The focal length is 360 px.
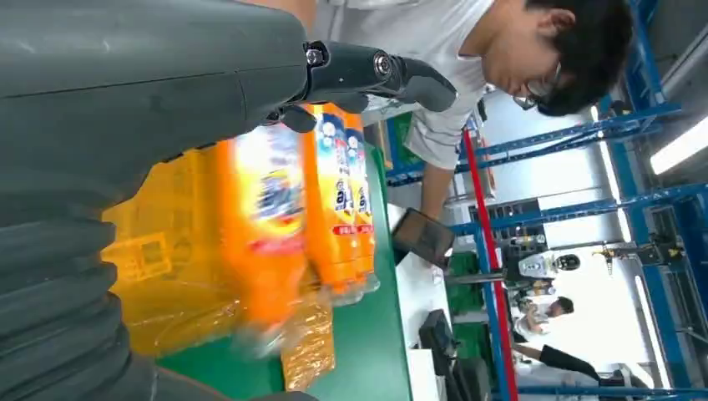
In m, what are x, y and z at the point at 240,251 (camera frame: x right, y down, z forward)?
(-0.117, 0.048, 0.352)

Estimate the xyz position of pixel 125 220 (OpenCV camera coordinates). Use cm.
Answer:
(-18.1, 1.4, 27.4)

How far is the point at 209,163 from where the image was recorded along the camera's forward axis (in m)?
0.357

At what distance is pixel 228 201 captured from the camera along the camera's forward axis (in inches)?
13.87

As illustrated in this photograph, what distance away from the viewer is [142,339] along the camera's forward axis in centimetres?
27.1

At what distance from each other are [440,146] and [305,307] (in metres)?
0.658

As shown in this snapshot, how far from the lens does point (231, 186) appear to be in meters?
0.353

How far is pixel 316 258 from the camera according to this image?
448 mm

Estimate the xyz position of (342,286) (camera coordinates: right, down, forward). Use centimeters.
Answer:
(-2.3, 11.1, 47.1)

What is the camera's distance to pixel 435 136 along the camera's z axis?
974 millimetres

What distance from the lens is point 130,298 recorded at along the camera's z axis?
269mm

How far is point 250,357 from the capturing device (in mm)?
378

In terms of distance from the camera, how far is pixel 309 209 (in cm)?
44.4
